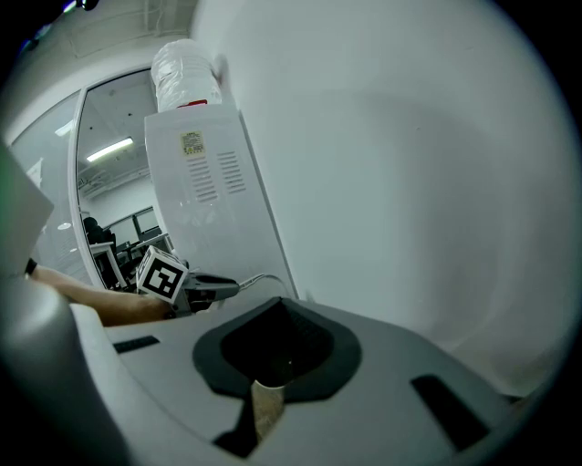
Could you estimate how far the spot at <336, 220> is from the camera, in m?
0.217 m
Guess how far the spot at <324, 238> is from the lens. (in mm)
255 mm
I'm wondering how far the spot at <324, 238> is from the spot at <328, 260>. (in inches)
1.8 in
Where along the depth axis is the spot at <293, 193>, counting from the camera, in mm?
280 mm
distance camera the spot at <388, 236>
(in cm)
15.6 cm
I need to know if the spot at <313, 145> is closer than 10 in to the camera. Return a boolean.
true
